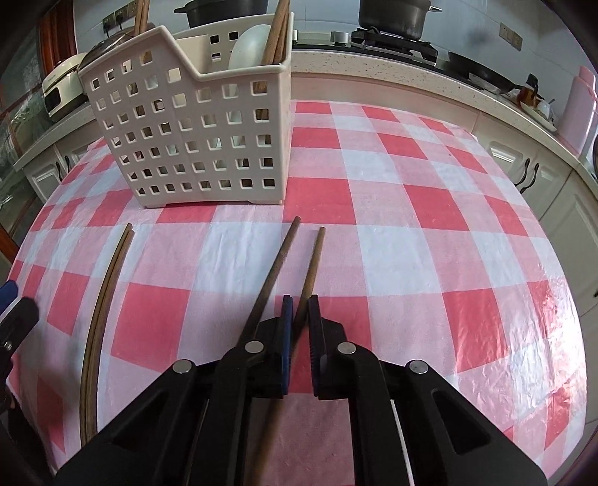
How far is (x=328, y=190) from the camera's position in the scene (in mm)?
195

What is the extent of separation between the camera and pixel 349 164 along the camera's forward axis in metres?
0.22

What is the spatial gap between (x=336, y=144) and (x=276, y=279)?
0.18 m

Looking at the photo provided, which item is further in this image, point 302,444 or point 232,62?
point 232,62

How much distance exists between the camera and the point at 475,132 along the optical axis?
361mm

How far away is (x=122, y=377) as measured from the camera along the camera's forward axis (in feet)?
0.32

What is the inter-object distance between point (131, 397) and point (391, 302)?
17.5 centimetres

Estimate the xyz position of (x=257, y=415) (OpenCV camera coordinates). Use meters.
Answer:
(-0.022, 0.086, 0.094)

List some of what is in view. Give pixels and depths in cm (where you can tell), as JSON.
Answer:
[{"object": "white spoon", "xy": [249, 47]}, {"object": "beige perforated utensil basket", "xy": [194, 135], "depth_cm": 12.7}]

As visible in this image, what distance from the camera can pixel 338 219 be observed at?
0.571 feet

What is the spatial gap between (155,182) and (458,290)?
0.25m

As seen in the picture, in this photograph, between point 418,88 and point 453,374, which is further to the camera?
point 418,88

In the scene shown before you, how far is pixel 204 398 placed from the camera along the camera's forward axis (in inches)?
2.45

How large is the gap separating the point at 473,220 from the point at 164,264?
0.899 ft

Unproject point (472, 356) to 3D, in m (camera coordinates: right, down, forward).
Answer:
(0.113, 0.071, 0.107)

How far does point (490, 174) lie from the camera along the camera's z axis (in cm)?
23.8

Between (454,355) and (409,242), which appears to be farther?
(409,242)

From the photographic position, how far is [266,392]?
0.214 ft
